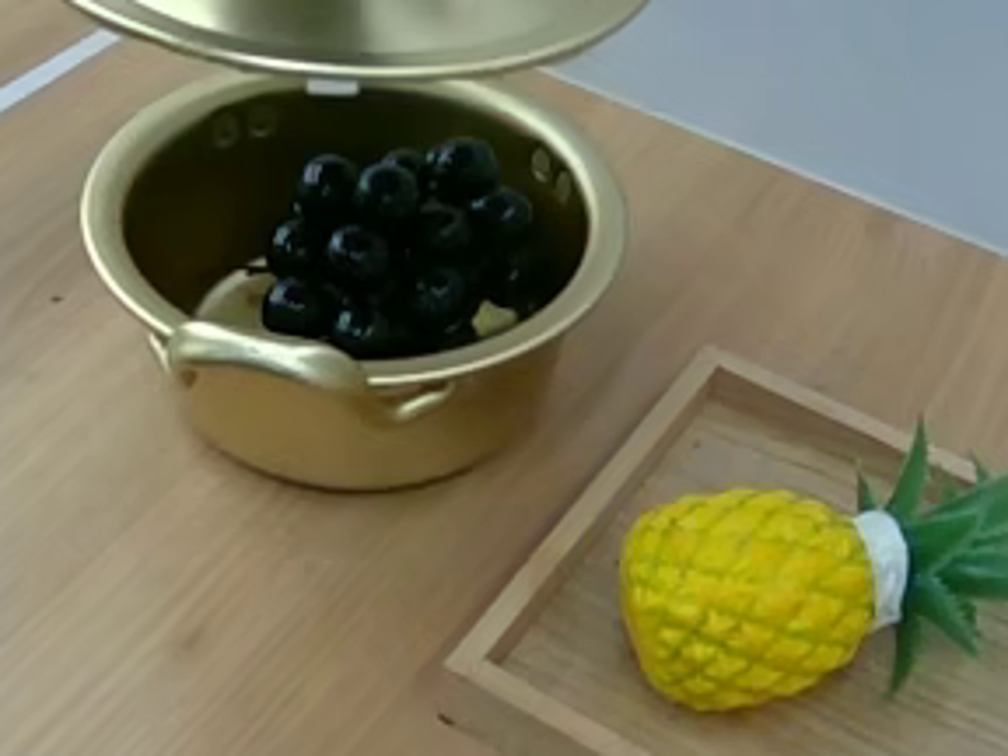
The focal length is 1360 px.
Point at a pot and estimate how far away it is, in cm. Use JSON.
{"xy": [190, 187], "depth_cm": 46.0}
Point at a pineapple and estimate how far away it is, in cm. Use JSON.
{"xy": [757, 589], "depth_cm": 34.1}
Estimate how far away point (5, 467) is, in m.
0.433
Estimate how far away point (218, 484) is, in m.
0.434
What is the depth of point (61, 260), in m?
0.500
